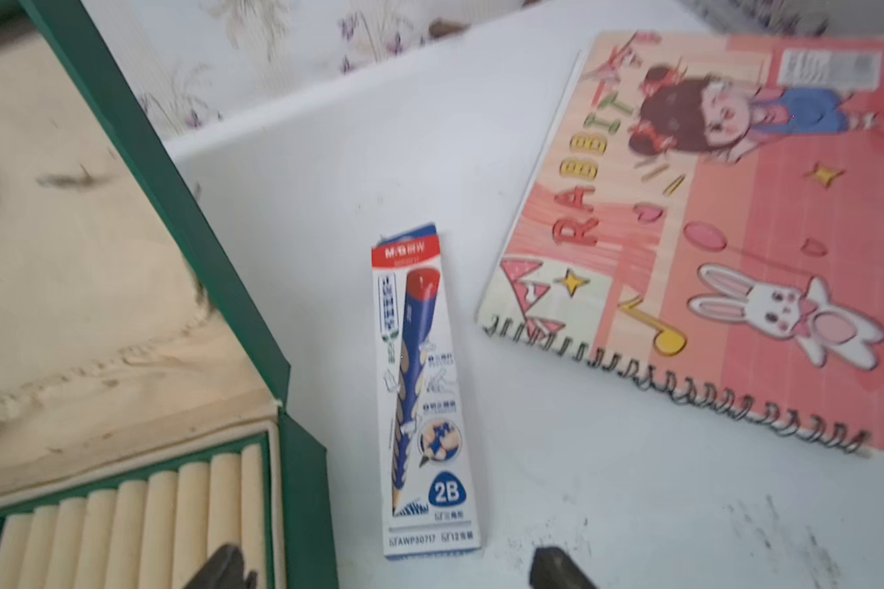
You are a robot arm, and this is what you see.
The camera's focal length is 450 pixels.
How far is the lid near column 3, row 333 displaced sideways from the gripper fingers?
Left: 6.8 in

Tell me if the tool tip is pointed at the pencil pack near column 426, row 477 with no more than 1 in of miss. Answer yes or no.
No

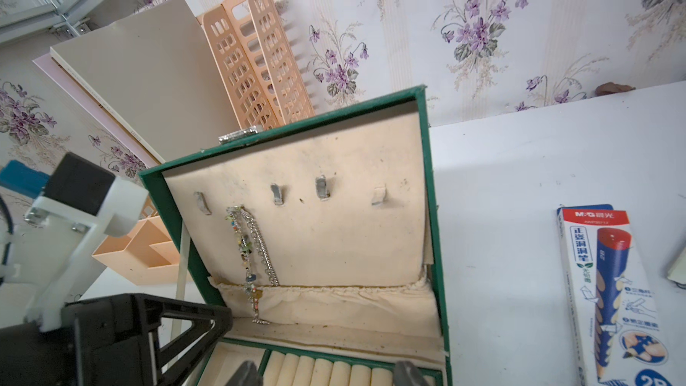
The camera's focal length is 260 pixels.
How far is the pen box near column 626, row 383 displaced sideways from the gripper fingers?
Right: 8.2 in

